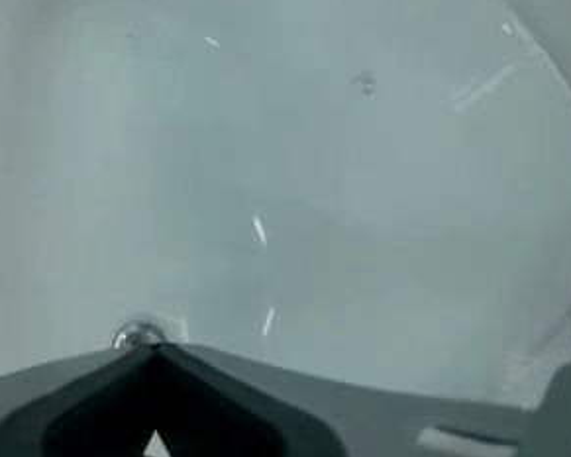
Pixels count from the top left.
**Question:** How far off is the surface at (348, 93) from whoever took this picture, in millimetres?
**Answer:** About 427 millimetres

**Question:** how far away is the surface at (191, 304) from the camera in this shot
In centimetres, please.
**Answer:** About 35.1 centimetres

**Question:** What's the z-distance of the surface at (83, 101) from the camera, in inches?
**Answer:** About 12.6 inches

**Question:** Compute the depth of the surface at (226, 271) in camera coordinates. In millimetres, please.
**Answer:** About 391 millimetres

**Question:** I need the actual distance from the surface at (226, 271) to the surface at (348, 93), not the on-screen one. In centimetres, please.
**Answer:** About 30.5 centimetres

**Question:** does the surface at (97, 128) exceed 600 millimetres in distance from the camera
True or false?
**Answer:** False

